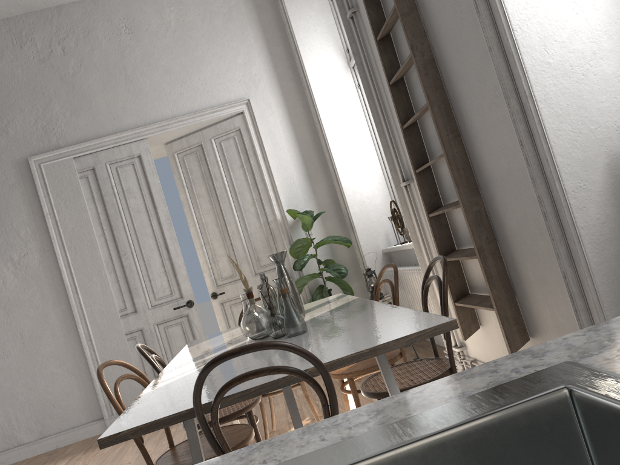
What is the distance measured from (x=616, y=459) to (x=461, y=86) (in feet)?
7.47

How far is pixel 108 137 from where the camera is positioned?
18.5 ft

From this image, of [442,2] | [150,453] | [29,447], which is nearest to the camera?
[442,2]

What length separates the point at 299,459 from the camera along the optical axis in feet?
1.28

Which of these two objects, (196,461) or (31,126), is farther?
(31,126)

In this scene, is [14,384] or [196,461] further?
[14,384]

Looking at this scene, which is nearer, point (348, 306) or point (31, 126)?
point (348, 306)

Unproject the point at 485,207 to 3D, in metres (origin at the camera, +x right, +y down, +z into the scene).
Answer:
(0.82, -0.14, 2.51)

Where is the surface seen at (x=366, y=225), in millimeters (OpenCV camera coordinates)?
(578, -120, 5539)

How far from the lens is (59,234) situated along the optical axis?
219 inches

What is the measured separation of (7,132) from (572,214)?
558cm

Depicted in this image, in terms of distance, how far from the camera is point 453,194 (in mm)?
2844

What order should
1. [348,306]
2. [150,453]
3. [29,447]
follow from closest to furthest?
[348,306] → [150,453] → [29,447]

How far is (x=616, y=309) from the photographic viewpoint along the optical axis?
1.89 metres

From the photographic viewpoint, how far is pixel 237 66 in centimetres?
588

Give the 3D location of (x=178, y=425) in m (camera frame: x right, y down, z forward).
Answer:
(-1.17, 1.68, 4.77)

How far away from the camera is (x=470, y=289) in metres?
3.01

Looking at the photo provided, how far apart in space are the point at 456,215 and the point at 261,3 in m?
4.16

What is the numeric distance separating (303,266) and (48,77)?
3362mm

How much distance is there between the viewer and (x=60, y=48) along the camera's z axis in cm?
570

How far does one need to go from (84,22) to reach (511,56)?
5194 millimetres

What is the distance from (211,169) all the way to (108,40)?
173 centimetres

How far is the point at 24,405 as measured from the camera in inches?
213
